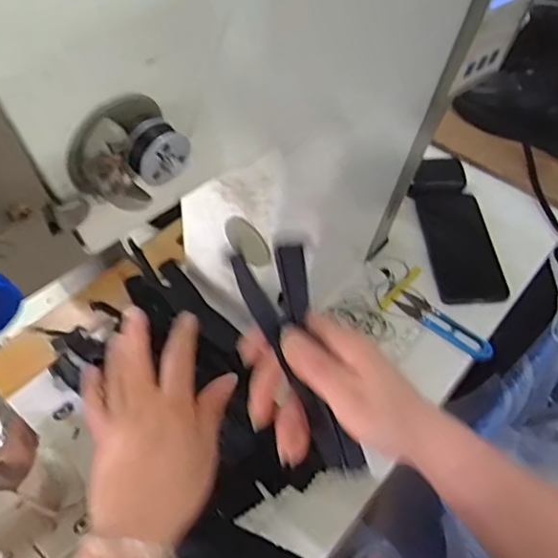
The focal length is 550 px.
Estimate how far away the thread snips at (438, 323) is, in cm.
58.9
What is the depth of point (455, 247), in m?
0.646
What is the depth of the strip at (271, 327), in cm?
34.8
